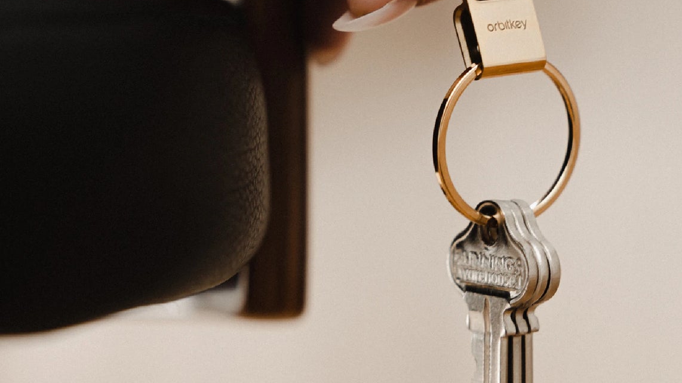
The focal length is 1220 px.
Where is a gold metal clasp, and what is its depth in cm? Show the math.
Location: (500, 33)
Edges: (461, 5), (544, 65)
Span in the image = sqrt((544 - 461)^2 + (65 - 5)^2) = 102 px
Physical span: about 1.9 cm
Depth = focal length * physical span / span in the image = 1220 * 1.9 / 102 = 22.7 cm
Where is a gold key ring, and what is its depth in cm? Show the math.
Location: (445, 125)
Edges: (433, 158), (580, 127)
Span in the image = sqrt((580 - 433)^2 + (158 - 127)^2) = 150 px
Physical span: about 2.8 cm
Depth = focal length * physical span / span in the image = 1220 * 2.8 / 150 = 22.8 cm
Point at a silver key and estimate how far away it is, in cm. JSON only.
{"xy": [488, 324], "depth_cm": 22.6}
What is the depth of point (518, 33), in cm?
22.3
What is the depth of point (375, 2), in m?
0.23
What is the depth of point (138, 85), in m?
0.18
